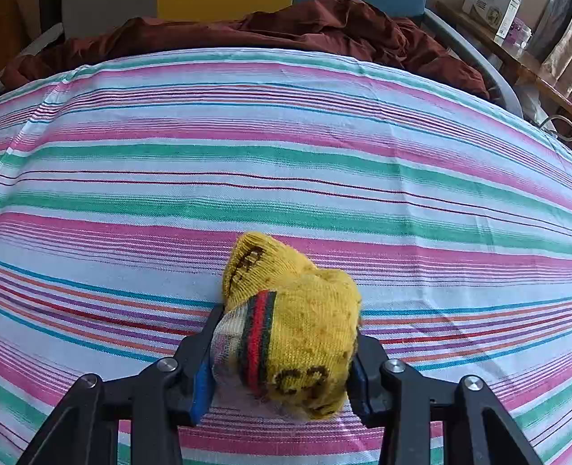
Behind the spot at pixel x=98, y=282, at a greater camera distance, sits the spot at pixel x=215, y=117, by 0.06 meters.
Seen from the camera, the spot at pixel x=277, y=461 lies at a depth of 0.09 meters.
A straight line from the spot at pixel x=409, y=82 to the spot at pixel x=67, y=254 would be 0.33 meters long.
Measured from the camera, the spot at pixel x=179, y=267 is 0.13 meters away.
